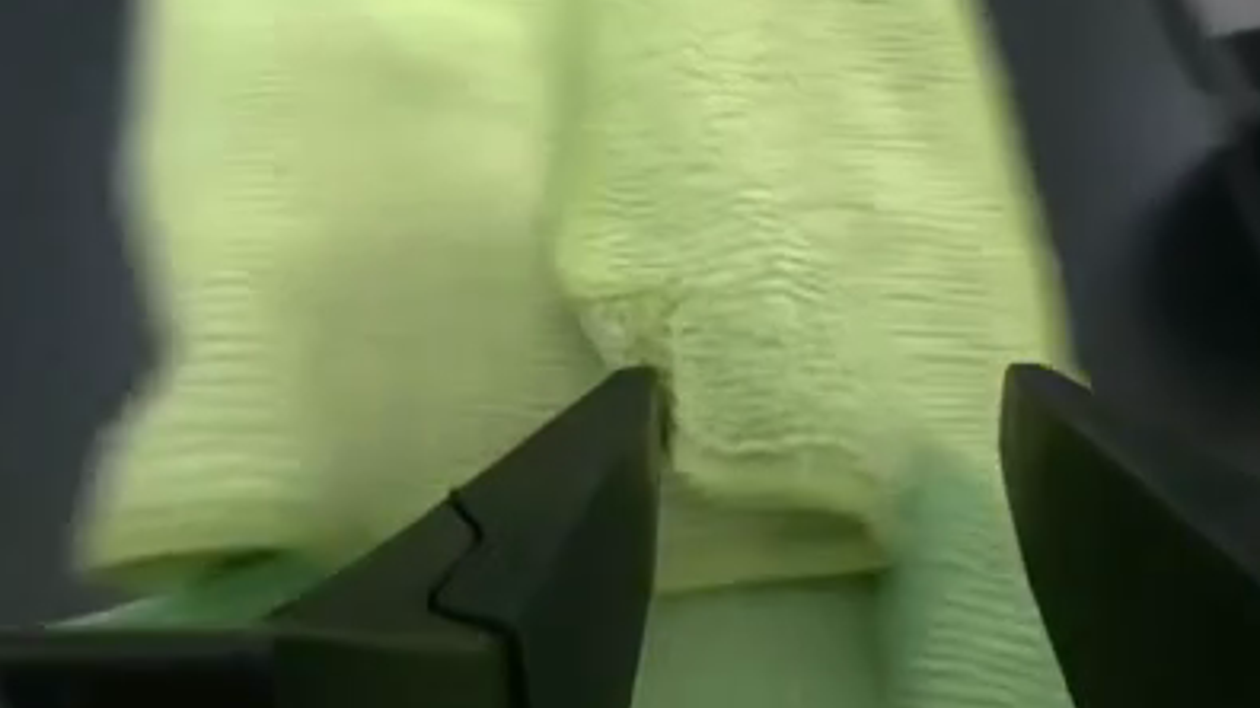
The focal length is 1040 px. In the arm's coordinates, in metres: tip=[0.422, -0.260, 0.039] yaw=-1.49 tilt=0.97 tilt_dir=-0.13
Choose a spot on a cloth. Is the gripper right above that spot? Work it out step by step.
Cloth: at (575, 129)
Spot straight below the gripper: (777, 487)
Offset right in the image: about -0.029 m
Offset up in the image: about 0.050 m
Image right, in the arm's axes = (cos(yaw), sin(yaw)) = (cos(-1.49), sin(-1.49)) = (0.081, -0.997)
Image up, in the arm's axes = (-sin(yaw), cos(yaw)) = (0.997, 0.081)
Move = offset right * image right + offset up * image up = -0.029 * (0.081, -0.997) + 0.050 * (0.997, 0.081) = (0.048, 0.033) m
Target = tip + move = (0.422, -0.260) + (0.048, 0.033) = (0.470, -0.227) m
Length of the move = sqrt(0.048^2 + 0.033^2) = 0.058 m
Lined up (within 0.02 m)? 0.058 >= 0.02, so no
